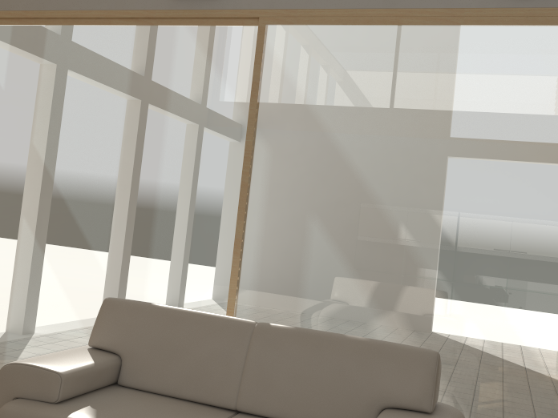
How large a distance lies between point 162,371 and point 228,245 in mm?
1150

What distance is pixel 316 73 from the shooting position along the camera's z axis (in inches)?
172

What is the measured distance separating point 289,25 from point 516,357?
235 centimetres

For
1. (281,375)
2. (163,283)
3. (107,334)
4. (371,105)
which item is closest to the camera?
(281,375)

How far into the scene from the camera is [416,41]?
13.8 feet

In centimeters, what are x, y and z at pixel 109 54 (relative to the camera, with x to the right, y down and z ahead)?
(-118, -108, 485)

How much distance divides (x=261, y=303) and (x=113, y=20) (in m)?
2.22

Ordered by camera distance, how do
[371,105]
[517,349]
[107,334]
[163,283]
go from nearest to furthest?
[107,334]
[517,349]
[371,105]
[163,283]

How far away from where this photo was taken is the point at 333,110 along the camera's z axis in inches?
171

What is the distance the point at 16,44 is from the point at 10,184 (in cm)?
104

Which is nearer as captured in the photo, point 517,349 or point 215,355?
point 215,355

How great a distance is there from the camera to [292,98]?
4414 mm

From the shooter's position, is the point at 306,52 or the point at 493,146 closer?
the point at 493,146

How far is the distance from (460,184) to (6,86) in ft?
10.7

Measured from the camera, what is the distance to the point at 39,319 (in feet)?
16.0

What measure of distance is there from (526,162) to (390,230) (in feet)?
2.71

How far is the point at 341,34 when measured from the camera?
4.35 metres

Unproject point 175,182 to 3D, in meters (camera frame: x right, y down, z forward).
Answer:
(-0.68, -0.17, 4.64)

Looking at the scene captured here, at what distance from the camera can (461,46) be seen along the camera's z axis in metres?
4.14

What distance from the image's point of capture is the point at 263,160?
445 centimetres

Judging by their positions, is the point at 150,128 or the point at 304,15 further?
the point at 150,128

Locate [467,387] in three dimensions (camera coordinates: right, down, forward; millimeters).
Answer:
(1027, 981, 4030)

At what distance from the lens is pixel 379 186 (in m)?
4.23
